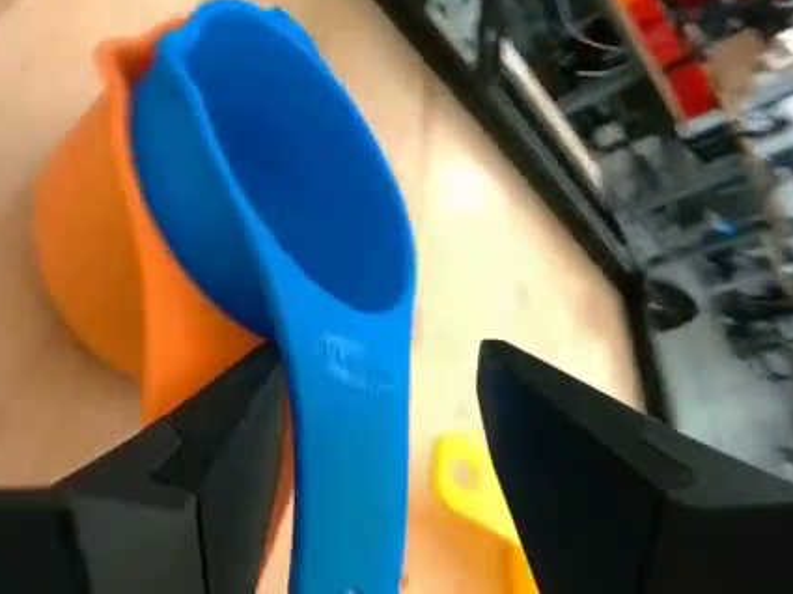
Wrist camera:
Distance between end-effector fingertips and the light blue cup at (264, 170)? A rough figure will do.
0.08 m

